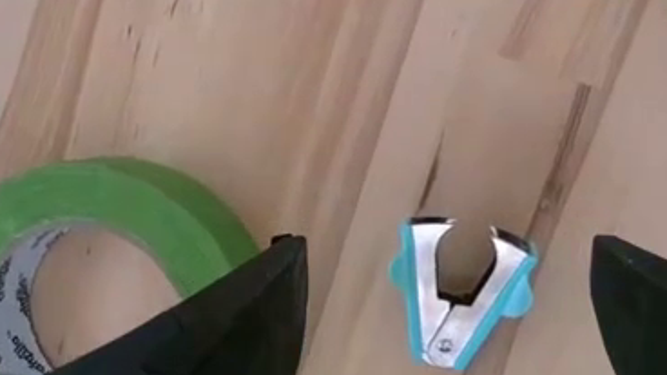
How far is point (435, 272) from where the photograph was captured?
19.6cm

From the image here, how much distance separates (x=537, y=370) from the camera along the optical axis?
20.6 centimetres

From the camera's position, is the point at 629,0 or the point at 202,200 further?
the point at 202,200

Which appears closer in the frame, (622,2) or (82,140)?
(622,2)

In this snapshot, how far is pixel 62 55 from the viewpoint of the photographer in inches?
9.14

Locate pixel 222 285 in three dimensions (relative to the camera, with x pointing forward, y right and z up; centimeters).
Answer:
(8.5, -1.5, -1.4)

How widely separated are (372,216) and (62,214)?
107 millimetres

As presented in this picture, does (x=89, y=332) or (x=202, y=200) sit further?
(x=89, y=332)

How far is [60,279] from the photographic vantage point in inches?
9.63

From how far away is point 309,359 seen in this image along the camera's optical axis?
22.6 cm

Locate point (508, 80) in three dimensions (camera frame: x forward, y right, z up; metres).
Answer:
(0.196, 0.060, 0.037)

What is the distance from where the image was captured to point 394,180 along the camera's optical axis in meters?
0.210

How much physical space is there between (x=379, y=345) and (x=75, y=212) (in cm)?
11.6

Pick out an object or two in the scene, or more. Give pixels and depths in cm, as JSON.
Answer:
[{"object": "light-blue staple remover", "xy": [450, 330], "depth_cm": 19.8}, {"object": "green tape roll", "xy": [62, 265], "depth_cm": 24.4}]

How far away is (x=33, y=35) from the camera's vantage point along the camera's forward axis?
0.234m

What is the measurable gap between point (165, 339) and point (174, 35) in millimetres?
173

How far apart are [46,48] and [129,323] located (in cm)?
11.0

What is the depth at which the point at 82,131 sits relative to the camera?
0.769 ft
